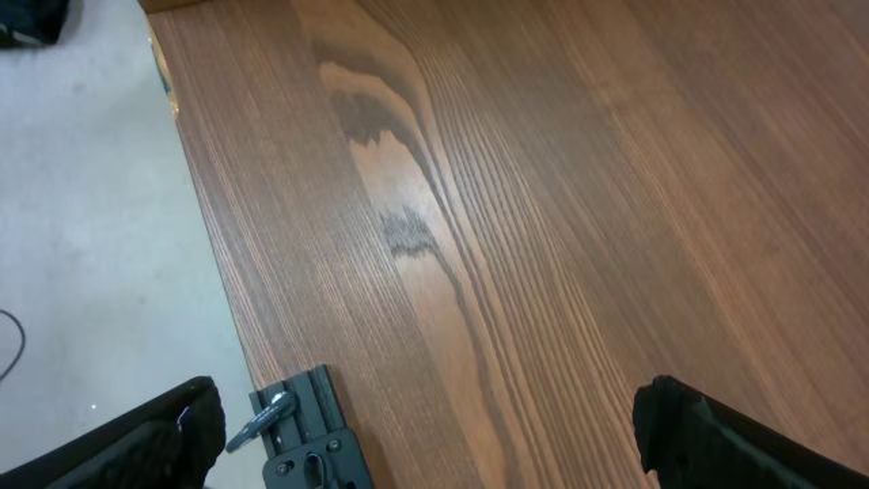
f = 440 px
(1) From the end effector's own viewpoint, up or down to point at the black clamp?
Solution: Down
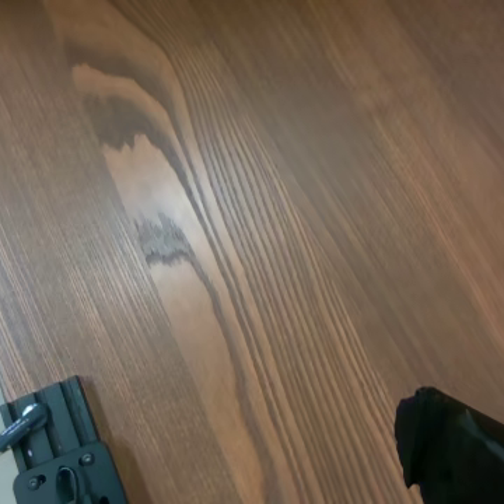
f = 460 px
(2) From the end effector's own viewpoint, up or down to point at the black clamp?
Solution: Down
